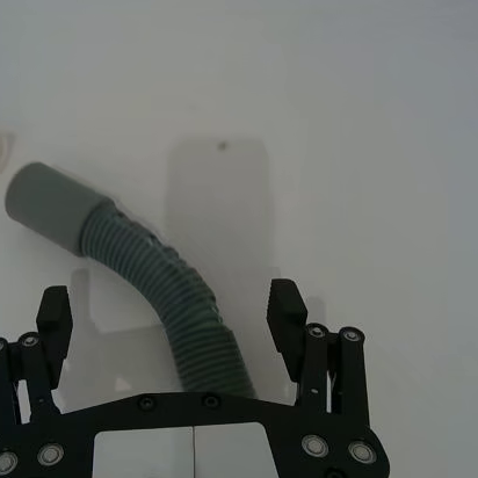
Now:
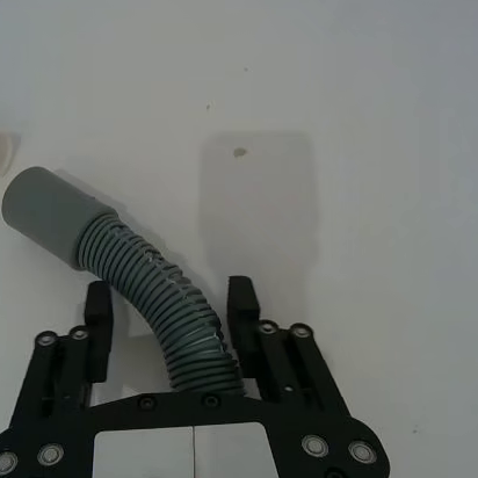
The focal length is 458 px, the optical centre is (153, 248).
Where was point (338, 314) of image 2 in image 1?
[308, 287]
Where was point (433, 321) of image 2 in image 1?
[387, 290]
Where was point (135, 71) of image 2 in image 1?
[119, 75]
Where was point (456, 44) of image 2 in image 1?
[400, 53]
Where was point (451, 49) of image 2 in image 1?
[396, 57]
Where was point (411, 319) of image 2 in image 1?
[369, 288]
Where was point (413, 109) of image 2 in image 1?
[366, 109]
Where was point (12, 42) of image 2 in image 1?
out of view
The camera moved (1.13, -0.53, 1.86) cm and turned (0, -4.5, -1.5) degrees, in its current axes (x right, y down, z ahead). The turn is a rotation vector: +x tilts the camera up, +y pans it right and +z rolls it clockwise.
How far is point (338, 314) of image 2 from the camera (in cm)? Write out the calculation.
Match in image 1: (308, 287)
Lens distortion: small
With the camera's turn undone = (308, 287) rotated by (0, 4.5, 1.5) degrees = (348, 293)
Parallax in y = 293 − 314 = -21 px
Pixels from centre = 293 − 248 = 45 px
Depth = (focal length × move down − pixels from centre × move ahead) ÷ parallax = (458 × (-0.53) − 45 × 1.86) ÷ (-21) = (-242.74 − 83.7) ÷ (-21) = -326.44 ÷ (-21) = 15.5 cm
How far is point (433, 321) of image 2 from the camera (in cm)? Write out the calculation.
Match in image 1: (387, 290)
Lens distortion: small
With the camera's turn undone = (387, 290) rotated by (0, 4.5, 1.5) degrees = (433, 299)
Parallax in y = 299 − 321 = -22 px
Pixels from centre = 299 − 248 = 51 px
Depth = (focal length × move down − pixels from centre × move ahead) ÷ parallax = (458 × (-0.53) − 51 × 1.86) ÷ (-22) = (-242.74 − 94.86) ÷ (-22) = -337.6 ÷ (-22) = 15.3 cm
